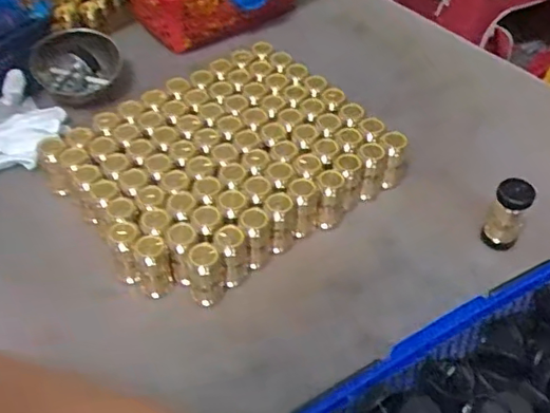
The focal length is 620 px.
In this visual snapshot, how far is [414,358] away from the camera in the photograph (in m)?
0.472

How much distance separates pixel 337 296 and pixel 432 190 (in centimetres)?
19.3

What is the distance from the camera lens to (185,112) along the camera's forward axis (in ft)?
2.297

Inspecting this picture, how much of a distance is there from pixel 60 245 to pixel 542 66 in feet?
4.980

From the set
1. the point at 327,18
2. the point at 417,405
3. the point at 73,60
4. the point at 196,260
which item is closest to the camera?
the point at 417,405

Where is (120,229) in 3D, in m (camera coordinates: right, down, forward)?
(-0.147, 0.022, 0.588)

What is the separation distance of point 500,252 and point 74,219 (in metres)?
0.453

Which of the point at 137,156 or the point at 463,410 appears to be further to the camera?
the point at 137,156

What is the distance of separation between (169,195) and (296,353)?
197 mm

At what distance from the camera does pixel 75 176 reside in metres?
0.632

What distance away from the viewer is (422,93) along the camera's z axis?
2.648ft

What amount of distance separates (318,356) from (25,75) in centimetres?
50.8

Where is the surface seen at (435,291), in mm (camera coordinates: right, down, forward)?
(152, 80, 590)

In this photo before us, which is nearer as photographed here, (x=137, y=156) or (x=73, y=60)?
(x=137, y=156)

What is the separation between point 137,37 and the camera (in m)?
0.886

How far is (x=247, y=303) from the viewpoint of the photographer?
23.48 inches

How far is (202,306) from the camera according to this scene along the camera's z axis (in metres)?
0.595

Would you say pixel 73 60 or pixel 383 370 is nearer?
pixel 383 370

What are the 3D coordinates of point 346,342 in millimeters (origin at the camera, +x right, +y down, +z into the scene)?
(67, 127, 576)

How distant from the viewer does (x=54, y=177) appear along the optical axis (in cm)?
67.6

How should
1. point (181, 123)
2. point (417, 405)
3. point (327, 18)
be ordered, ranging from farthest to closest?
point (327, 18) > point (181, 123) > point (417, 405)

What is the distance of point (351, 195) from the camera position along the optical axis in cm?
67.1

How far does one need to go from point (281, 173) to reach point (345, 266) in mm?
116
